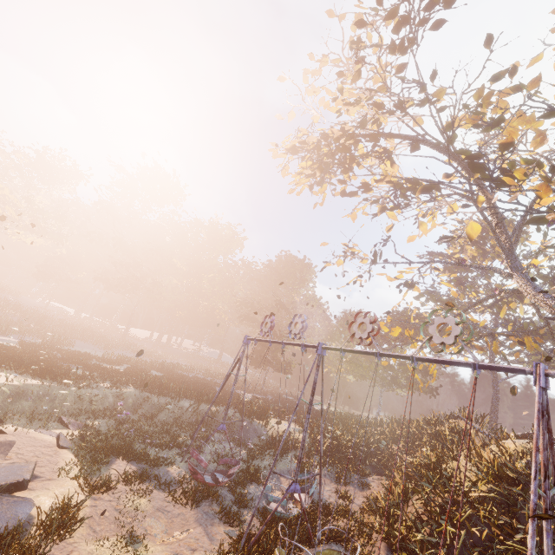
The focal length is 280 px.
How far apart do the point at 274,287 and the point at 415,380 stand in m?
30.6

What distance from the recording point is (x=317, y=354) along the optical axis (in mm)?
9922

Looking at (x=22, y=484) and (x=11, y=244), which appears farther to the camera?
(x=11, y=244)

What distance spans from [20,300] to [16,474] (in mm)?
58344

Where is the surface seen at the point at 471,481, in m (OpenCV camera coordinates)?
(7.54, 7.94, 10.79)

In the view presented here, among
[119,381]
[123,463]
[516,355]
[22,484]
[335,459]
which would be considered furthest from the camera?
[516,355]

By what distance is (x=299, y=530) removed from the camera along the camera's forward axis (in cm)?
915

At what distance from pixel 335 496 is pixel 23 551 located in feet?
41.2

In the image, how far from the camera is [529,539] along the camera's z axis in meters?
4.05

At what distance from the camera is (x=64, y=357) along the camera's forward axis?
24.9 meters

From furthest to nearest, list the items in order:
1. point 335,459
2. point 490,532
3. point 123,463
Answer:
point 335,459 > point 123,463 > point 490,532

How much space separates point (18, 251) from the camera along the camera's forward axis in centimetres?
7062

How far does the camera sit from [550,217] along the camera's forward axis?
935cm

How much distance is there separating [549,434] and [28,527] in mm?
11399

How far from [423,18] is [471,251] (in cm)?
3501

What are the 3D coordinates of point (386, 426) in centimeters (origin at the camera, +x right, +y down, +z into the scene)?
(1029, 1406, 2623)

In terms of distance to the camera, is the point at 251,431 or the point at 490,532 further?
the point at 251,431

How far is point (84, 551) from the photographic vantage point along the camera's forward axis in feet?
21.0

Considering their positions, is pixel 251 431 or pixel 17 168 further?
pixel 17 168

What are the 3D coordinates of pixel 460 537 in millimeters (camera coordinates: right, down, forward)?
(6203, 8826, 9430)

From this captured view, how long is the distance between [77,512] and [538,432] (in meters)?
10.5

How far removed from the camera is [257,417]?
2109cm

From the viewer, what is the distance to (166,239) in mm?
64125
